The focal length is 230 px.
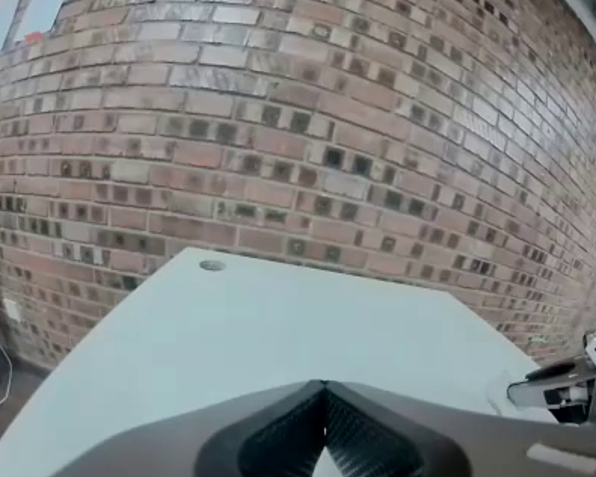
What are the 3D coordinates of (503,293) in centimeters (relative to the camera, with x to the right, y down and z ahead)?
(84.2, 20.5, 70.2)

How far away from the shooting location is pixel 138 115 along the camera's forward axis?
18.88 inches

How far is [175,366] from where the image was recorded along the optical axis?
206 mm

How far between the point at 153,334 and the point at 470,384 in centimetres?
45.0

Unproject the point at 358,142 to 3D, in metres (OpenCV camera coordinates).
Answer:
(0.146, -0.242, 0.541)

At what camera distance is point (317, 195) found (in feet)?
1.858

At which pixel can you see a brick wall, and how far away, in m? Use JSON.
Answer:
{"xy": [291, 110], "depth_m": 0.513}

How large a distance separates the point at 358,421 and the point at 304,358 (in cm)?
21.2

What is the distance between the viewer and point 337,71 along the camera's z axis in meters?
0.495

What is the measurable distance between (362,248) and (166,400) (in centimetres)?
55.3

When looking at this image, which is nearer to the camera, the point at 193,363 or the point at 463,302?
the point at 193,363

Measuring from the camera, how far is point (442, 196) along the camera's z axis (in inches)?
23.21

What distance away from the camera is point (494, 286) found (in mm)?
687

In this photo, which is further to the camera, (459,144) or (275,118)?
(459,144)

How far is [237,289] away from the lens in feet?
1.328

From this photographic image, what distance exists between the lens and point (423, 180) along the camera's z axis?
574mm

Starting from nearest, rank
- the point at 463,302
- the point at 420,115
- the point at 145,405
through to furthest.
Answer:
the point at 145,405
the point at 420,115
the point at 463,302

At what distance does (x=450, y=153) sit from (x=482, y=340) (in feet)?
1.667
